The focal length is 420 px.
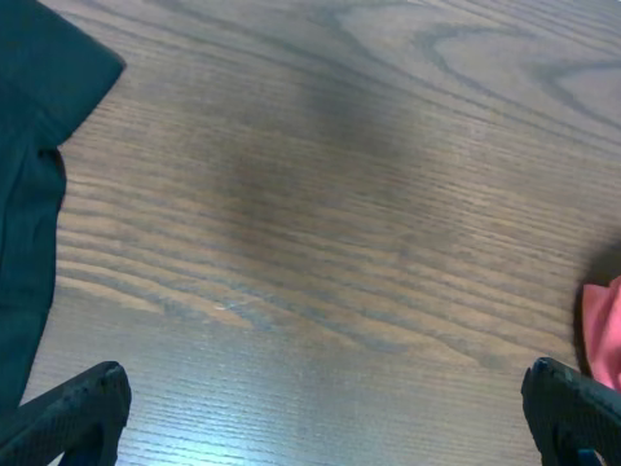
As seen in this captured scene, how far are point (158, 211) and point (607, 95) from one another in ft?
1.282

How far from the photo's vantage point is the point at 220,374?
0.276 meters

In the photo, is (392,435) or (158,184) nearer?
(392,435)

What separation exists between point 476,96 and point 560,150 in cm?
8.4

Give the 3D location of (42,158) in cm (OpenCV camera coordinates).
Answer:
(-18.1, -5.0, 28.9)

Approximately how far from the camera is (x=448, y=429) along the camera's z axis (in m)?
0.283

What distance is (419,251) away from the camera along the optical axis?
309 mm

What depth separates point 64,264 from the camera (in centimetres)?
28.1

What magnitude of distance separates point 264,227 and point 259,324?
6.8 centimetres

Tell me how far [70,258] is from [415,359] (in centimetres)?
24.3

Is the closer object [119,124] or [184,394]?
[184,394]

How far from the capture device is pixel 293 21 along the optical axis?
1.121ft

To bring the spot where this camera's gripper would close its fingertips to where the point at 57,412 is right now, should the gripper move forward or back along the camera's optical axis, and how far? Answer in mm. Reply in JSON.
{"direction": "back", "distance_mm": 24}

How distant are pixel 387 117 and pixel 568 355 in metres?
0.228

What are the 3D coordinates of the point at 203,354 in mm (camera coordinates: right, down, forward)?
(-70, 79, 277)

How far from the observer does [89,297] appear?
0.913ft

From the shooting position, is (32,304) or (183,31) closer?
(32,304)

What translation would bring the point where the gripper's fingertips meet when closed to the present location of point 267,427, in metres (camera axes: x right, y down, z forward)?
(-0.031, 0.092, 0.176)

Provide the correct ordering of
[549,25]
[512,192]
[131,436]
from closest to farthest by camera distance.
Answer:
[131,436] < [512,192] < [549,25]

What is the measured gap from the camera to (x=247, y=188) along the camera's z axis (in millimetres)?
306

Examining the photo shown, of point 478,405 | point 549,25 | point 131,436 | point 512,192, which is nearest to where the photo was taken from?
point 131,436

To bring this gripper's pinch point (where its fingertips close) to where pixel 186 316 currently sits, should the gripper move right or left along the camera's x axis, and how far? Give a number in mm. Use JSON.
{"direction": "left", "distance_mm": 85}

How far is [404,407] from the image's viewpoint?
0.283 m

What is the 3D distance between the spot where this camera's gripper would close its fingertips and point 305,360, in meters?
0.195

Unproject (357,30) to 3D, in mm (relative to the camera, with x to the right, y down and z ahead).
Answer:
(39, -168, 346)

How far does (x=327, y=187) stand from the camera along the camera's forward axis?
0.313 metres

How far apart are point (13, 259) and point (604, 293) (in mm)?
399
